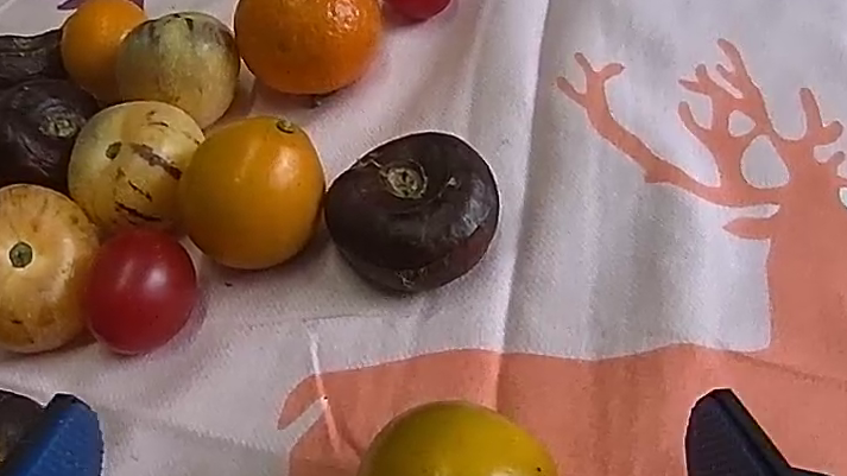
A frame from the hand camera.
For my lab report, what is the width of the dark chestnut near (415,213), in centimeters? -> About 4.1cm, judging by the image.
